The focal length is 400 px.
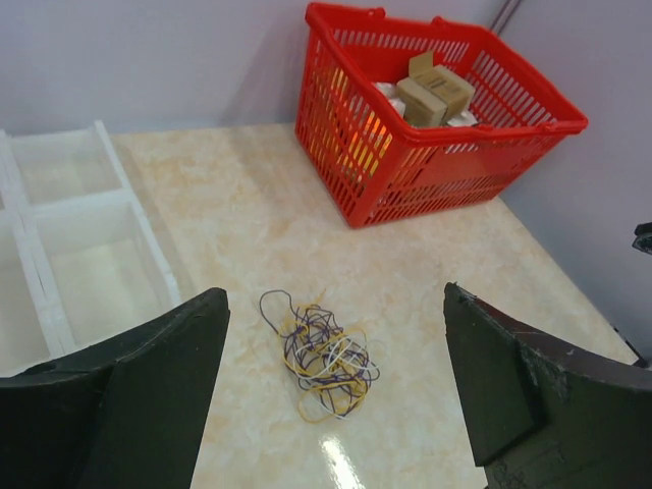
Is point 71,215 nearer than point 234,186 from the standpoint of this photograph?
Yes

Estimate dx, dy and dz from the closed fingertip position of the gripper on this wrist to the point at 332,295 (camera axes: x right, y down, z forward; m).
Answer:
(0.001, 0.057, 0.450)

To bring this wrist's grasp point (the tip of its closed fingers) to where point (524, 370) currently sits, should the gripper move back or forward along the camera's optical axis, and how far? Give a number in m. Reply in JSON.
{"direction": "back", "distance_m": 0.065}

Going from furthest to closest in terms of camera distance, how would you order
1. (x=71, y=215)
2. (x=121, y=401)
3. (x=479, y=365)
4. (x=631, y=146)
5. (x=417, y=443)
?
1. (x=631, y=146)
2. (x=417, y=443)
3. (x=71, y=215)
4. (x=479, y=365)
5. (x=121, y=401)

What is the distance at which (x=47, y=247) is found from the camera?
0.47 metres

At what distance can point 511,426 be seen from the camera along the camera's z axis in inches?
3.54

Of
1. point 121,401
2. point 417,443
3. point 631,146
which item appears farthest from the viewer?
point 631,146

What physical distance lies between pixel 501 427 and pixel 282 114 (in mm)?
800

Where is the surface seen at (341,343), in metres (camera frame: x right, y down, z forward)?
(0.015, 0.138, 0.556)

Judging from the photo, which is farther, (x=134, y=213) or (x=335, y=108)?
(x=335, y=108)

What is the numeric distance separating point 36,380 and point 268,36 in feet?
2.35

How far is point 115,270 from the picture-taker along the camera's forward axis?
1.678 feet

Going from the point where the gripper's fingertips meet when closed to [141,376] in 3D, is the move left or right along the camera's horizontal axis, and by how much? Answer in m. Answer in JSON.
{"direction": "left", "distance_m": 0.041}

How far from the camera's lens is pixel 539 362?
0.08 meters

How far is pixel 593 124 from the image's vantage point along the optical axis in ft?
2.55

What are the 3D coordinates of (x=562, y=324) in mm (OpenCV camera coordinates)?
(425, 146, 724)

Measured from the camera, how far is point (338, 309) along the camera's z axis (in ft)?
1.93

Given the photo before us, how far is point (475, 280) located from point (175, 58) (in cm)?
62.7

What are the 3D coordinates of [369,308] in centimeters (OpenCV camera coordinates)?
(5.8, 9.6, 60.7)

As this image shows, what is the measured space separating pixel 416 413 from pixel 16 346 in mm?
478

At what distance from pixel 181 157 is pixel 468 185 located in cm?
51.0

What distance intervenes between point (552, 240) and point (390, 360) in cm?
55.6

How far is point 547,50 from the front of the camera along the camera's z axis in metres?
0.82

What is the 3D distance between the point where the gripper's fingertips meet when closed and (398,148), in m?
0.40

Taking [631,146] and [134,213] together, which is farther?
[631,146]

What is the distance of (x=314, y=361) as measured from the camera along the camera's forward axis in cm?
52.7

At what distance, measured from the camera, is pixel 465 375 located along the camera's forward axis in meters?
0.12
